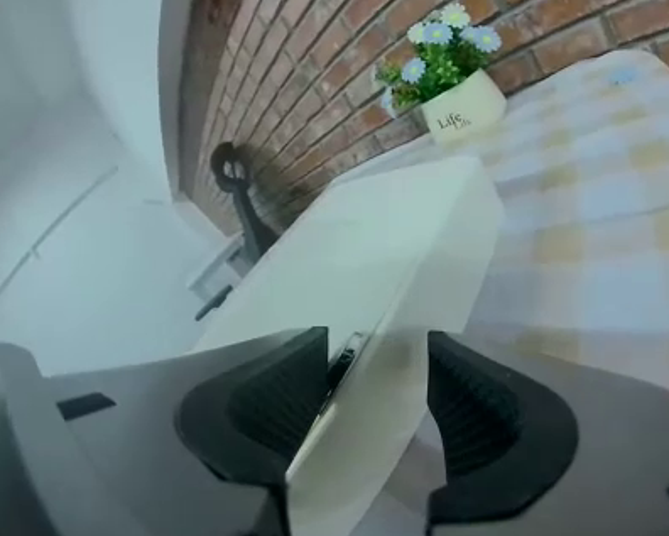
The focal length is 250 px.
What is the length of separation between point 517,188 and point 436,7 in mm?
335

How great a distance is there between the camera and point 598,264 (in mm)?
95

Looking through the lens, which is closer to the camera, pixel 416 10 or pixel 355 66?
pixel 416 10

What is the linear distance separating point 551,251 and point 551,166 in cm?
9.5

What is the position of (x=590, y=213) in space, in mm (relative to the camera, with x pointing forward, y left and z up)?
(110, -161, 26)

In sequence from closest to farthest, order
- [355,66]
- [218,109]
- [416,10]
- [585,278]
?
1. [585,278]
2. [416,10]
3. [355,66]
4. [218,109]

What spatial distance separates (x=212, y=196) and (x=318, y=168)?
1.389 m

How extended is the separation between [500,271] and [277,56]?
676 mm

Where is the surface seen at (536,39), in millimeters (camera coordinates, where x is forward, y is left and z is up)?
(192, -275, 310)

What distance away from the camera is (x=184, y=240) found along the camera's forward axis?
8.401 feet

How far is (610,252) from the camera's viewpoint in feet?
0.299

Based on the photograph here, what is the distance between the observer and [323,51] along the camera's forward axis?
1.378 feet

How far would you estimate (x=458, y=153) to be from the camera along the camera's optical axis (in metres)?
0.299

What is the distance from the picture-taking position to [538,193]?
0.509ft

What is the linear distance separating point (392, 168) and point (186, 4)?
29.05 inches

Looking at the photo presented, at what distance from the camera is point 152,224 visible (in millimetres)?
2402

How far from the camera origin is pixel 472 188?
0.458 feet

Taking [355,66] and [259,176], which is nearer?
[355,66]

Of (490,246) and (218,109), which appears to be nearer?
(490,246)

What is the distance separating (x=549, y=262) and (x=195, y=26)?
1042mm

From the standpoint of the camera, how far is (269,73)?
1.840ft

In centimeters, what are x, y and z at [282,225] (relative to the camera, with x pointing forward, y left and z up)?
(136.3, 27.8, 21.8)

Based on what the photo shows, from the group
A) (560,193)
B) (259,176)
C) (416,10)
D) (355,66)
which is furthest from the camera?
(259,176)
